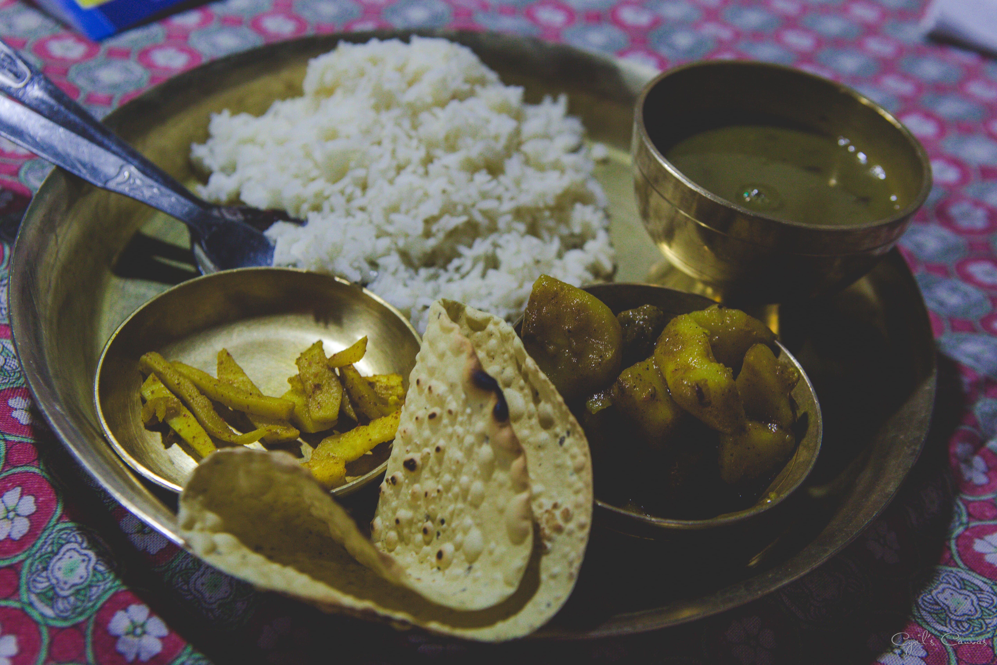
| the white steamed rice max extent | 15.5 cm |
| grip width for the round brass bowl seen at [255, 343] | 10.4 cm |
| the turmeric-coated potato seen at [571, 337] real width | 3.4 cm |
